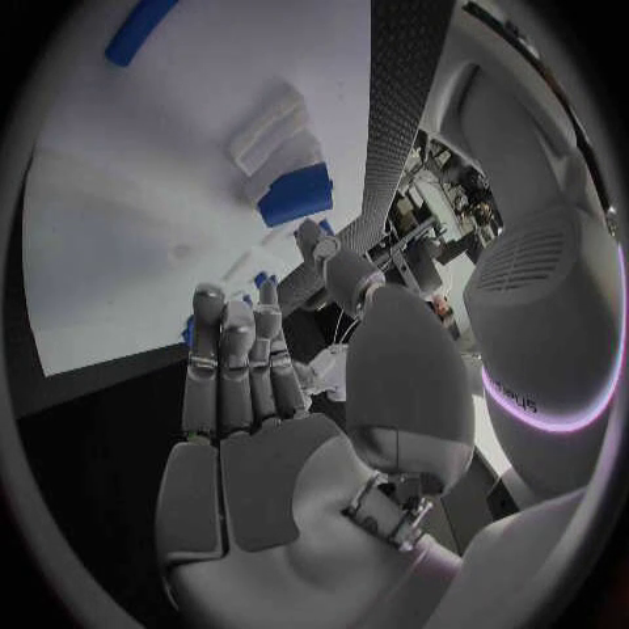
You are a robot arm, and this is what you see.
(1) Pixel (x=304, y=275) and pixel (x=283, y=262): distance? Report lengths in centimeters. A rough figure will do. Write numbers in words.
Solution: Seventeen centimetres.
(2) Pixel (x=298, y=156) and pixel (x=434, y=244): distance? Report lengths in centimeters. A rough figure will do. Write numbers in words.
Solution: One hundred fifty-eight centimetres.
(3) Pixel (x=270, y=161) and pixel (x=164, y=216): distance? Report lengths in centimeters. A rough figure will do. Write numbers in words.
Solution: Nine centimetres.
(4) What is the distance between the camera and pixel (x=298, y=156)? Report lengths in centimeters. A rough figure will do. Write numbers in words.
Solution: Twelve centimetres.
